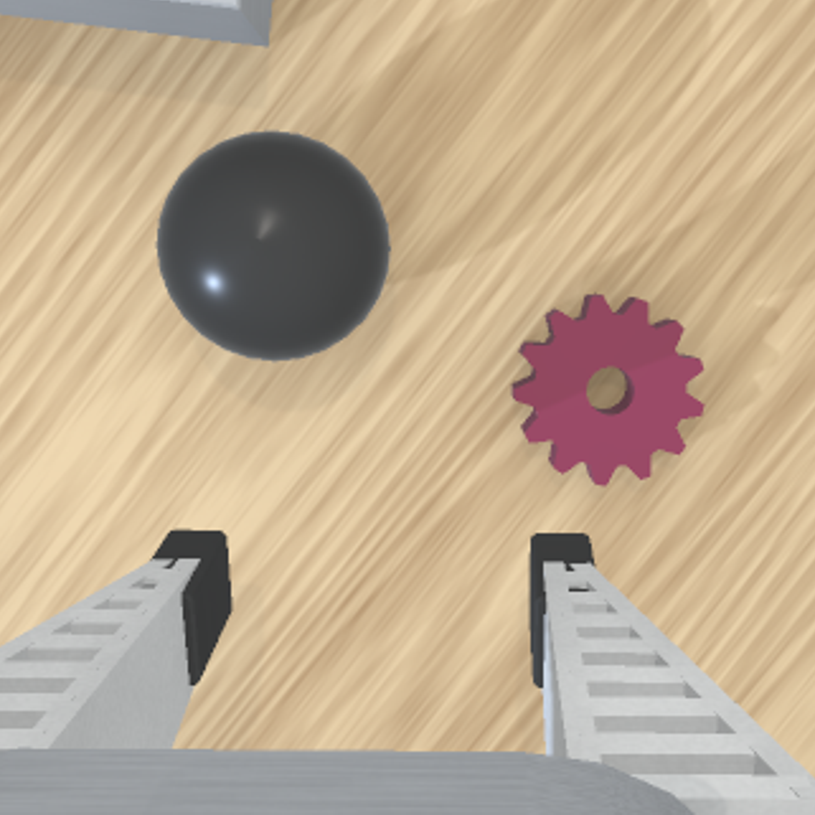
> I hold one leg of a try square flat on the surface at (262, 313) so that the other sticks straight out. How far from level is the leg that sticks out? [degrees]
56°
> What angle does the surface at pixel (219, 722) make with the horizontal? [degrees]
0°
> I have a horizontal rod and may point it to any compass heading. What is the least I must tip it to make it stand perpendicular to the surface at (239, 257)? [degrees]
80°
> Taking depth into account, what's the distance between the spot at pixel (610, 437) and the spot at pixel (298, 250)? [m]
0.072m
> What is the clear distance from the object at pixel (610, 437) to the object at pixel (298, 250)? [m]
0.030m
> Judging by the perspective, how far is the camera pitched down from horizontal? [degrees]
82°
